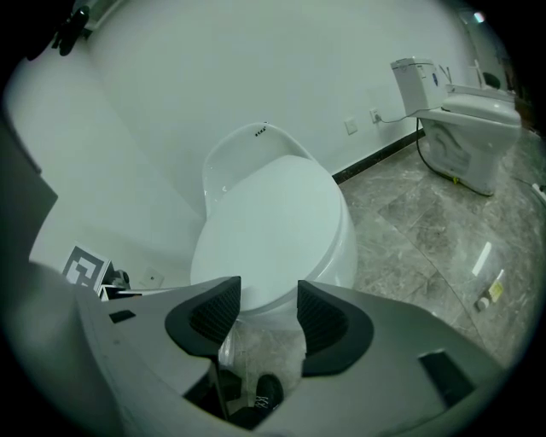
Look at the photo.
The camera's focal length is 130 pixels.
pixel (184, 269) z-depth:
0.60 meters
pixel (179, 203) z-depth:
0.78 meters
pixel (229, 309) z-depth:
0.08 meters
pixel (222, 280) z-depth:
0.09 meters
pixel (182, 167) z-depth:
0.72 meters
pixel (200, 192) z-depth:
0.82 meters
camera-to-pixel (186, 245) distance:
0.69 meters
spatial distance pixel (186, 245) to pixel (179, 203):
0.30 meters
